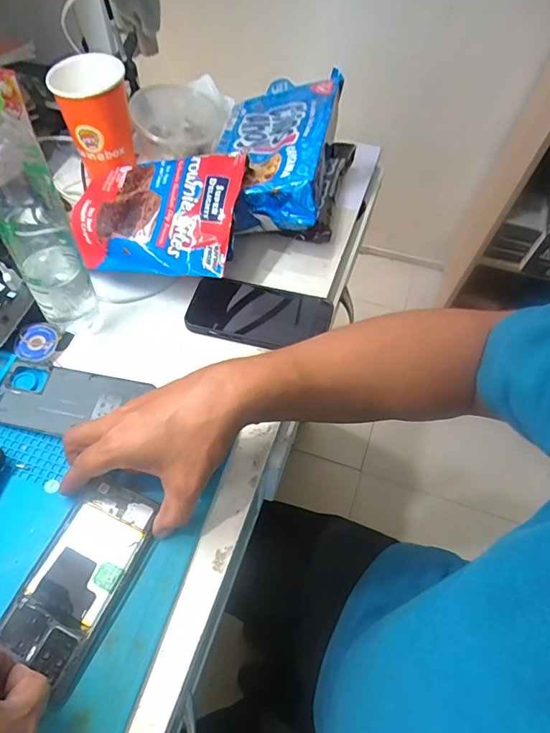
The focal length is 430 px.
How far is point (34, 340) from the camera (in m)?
0.45
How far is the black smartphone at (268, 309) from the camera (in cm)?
45.5
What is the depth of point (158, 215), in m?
0.45
